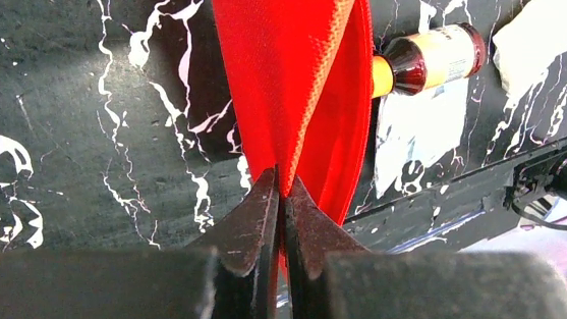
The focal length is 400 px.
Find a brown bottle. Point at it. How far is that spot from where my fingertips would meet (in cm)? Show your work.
Where the fingertips would meet: pixel (281, 178), depth: about 14.9 cm
Brown bottle: pixel (414, 63), depth: about 27.8 cm
Forward = object depth - fingertip depth = 27.8 - 14.9 = 12.9 cm
Right of the fingertips: about 9.1 cm
Down from the fingertips: about -6.3 cm
Distance = sqrt(forward^2 + right^2 + down^2) = sqrt(12.9^2 + 9.1^2 + (-6.3)^2) = 17.0 cm
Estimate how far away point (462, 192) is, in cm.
45.9
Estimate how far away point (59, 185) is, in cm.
23.6
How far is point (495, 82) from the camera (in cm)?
39.8
